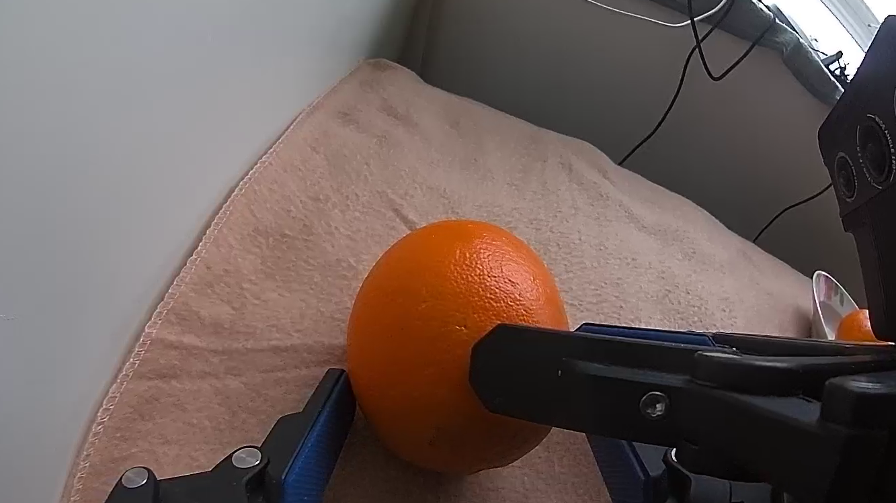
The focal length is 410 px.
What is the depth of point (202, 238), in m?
0.132
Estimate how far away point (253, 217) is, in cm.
14.5
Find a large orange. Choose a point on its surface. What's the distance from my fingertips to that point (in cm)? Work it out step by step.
Where the fingertips would meet: at (467, 375), depth: about 13.1 cm
Large orange: at (451, 279), depth: about 9.7 cm
Forward = object depth - fingertip depth = 9.7 - 13.1 = -3.4 cm
Right of the fingertips: about -0.4 cm
Down from the fingertips: about -3.2 cm
Total distance = sqrt(forward^2 + right^2 + down^2) = sqrt((-3.4)^2 + (-0.4)^2 + (-3.2)^2) = 4.7 cm
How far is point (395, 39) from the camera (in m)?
0.334
